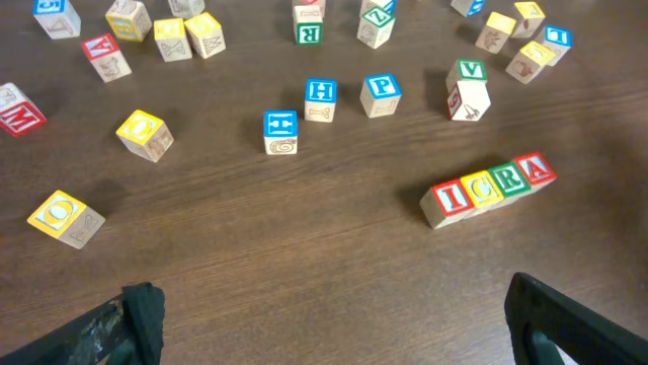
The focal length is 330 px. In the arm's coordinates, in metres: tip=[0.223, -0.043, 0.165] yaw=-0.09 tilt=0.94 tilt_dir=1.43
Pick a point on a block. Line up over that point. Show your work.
Block: pixel (64, 217)
Where the gripper would land: (305, 334)
Offset right in the picture ≈ -0.186 m
Offset up in the picture ≈ 0.078 m
Picture right, in the arm's axes = (cos(yaw), sin(yaw)) = (cos(-0.09), sin(-0.09)) = (0.996, -0.090)
Picture up, in the arm's axes = (-sin(yaw), cos(yaw)) = (0.090, 0.996)
Move = offset right × picture right + offset up × picture up = -0.186 × (0.996, -0.090) + 0.078 × (0.090, 0.996) = (-0.178, 0.094) m
Goal = tip + move = (0.223, -0.043) + (-0.178, 0.094) = (0.045, 0.051) m
Distance to move = √((-0.178)² + 0.094²) = 0.201 m
Already lined up (within 0.02 m)? 0.201 ≥ 0.02, so no
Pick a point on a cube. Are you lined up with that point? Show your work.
Cube: pixel (55, 14)
Where the gripper would land: (305, 334)
Offset right in the picture ≈ -0.280 m
Offset up in the picture ≈ 0.310 m
Picture right, in the arm's axes = (cos(yaw), sin(yaw)) = (cos(-0.09), sin(-0.09)) = (0.996, -0.090)
Picture up, in the arm's axes = (-sin(yaw), cos(yaw)) = (0.090, 0.996)
Move = offset right × picture right + offset up × picture up = -0.280 × (0.996, -0.090) + 0.310 × (0.090, 0.996) = (-0.251, 0.334) m
Goal = tip + move = (0.223, -0.043) + (-0.251, 0.334) = (-0.028, 0.291) m
Distance to move = √((-0.251)² + 0.334²) = 0.418 m
Lined up (within 0.02 m)? 0.418 ≥ 0.02, so no
